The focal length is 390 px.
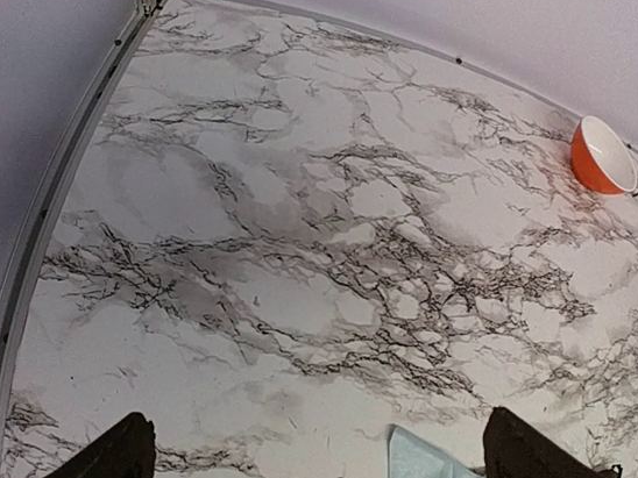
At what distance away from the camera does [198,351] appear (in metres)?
0.262

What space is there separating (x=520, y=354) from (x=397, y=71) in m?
0.337

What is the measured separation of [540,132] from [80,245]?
550mm

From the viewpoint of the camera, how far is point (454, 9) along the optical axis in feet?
1.435

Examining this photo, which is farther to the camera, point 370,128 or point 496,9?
point 496,9

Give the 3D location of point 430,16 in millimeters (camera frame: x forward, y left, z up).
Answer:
(453, -149, 295)

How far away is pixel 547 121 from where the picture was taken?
48.4 cm

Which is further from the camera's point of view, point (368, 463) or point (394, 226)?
point (394, 226)

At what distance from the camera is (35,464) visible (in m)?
0.196

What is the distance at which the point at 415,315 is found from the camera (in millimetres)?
314

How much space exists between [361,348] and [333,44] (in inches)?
13.21

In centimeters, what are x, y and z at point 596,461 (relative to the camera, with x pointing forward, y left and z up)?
(29.9, -29.5, -23.6)

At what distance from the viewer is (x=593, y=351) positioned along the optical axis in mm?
350

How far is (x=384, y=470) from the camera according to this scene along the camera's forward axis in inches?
10.15

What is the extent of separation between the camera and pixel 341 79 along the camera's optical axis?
0.400 metres

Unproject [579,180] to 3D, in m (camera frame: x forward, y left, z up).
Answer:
(0.447, -0.351, 0.077)

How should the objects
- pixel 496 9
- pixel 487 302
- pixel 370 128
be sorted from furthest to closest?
pixel 496 9, pixel 370 128, pixel 487 302

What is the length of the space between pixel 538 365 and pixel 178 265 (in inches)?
13.19

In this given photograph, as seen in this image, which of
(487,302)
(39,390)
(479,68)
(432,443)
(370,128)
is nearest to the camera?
(39,390)

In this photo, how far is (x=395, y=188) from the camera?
359mm

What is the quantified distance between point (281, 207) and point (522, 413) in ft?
0.935

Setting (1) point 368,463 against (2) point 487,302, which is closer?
(1) point 368,463

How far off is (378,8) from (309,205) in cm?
31.4
